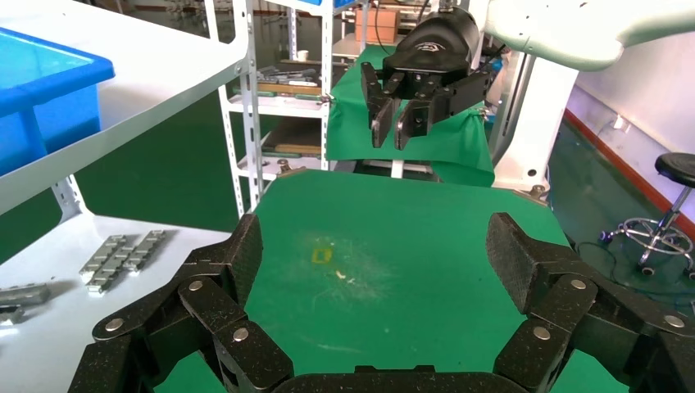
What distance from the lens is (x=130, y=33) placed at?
53.3 cm

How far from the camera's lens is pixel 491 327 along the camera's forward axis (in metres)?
0.491

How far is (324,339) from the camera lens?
460 millimetres

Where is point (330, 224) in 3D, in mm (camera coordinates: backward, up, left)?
(-664, -44, 33)

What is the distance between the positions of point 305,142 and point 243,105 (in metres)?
1.245

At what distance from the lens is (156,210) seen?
2.101 m

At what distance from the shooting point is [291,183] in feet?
2.546

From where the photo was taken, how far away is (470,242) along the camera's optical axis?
64.4cm

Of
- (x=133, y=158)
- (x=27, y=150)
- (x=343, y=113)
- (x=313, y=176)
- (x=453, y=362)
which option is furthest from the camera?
(x=133, y=158)

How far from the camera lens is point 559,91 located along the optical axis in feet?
5.535

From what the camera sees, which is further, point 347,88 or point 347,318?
point 347,88

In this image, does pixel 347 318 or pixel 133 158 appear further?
pixel 133 158

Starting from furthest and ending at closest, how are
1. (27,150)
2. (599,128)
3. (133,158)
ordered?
(599,128), (133,158), (27,150)

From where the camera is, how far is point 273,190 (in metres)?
0.750

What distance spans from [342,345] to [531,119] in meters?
1.720

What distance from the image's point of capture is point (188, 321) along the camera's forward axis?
10.1 cm

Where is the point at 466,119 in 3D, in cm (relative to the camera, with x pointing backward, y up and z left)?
(-132.9, 30.7, -44.2)

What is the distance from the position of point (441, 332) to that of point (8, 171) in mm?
475

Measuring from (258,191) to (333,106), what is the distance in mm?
733

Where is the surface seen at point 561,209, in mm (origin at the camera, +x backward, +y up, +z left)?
(-2561, -58, -1543)

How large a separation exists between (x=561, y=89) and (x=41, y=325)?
2.014 meters

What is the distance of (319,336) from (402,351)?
10.9 centimetres

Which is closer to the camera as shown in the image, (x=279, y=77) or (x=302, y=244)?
(x=302, y=244)
